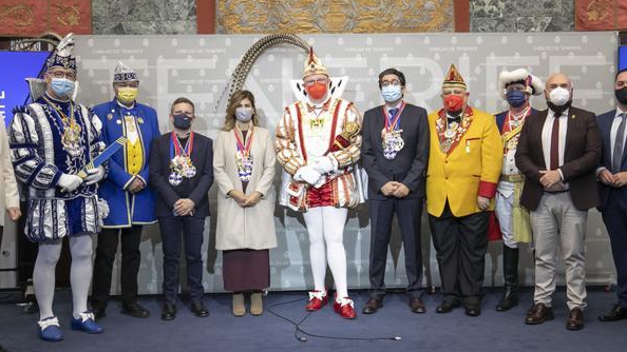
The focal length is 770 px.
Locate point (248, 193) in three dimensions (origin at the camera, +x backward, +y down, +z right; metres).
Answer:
(-5.14, 0.12, -0.43)

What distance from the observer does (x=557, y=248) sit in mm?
5049

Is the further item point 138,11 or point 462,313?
point 138,11

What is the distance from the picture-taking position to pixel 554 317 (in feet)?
15.5

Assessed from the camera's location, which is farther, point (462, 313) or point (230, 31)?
point (230, 31)

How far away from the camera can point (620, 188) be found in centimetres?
452

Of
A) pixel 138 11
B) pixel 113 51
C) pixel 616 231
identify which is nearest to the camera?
pixel 616 231

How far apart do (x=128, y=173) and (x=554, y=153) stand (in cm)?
269

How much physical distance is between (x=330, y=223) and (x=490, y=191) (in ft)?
3.49

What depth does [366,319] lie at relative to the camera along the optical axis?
4.83 metres

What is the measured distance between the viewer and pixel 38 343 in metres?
4.48

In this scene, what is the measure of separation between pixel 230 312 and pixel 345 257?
85cm

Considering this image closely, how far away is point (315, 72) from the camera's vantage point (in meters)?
5.06

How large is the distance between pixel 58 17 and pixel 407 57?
3041mm

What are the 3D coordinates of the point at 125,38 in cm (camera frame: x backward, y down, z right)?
(-559, -100, -136)

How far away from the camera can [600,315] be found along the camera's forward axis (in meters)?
4.68

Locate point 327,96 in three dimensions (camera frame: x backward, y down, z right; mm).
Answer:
(-5132, -536, 97)

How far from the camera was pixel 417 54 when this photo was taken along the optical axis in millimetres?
5602

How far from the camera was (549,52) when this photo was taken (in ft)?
18.2

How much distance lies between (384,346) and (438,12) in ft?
10.9

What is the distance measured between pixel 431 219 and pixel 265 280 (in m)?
1.18

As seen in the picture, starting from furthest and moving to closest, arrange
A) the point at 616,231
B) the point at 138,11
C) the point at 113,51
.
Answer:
the point at 138,11 > the point at 113,51 > the point at 616,231
